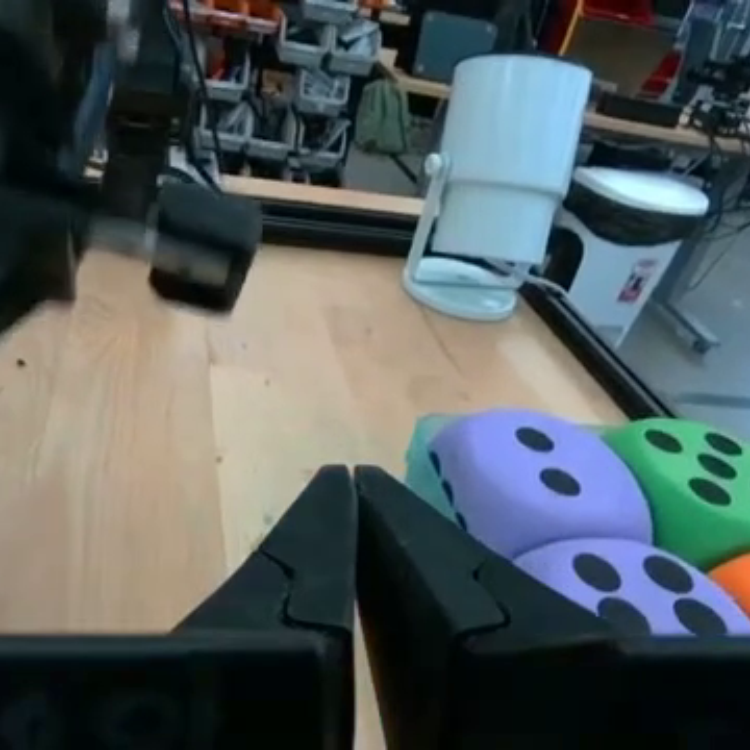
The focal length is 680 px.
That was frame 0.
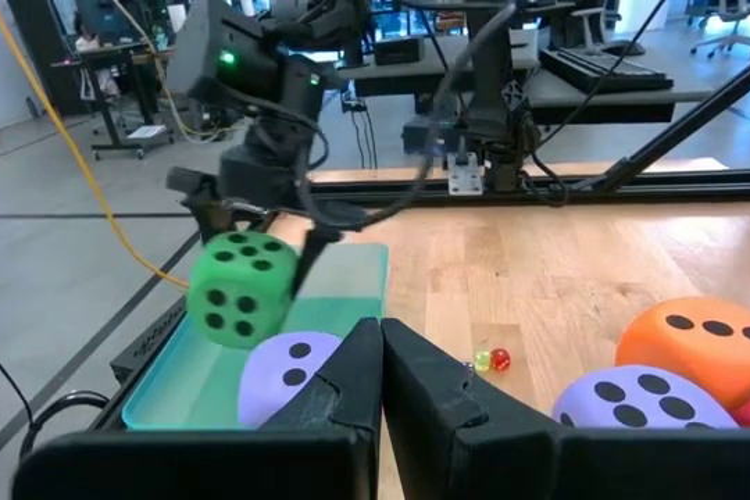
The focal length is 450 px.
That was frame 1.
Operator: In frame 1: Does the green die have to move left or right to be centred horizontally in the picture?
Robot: right
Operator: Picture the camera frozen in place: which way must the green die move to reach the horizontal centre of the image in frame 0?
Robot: left
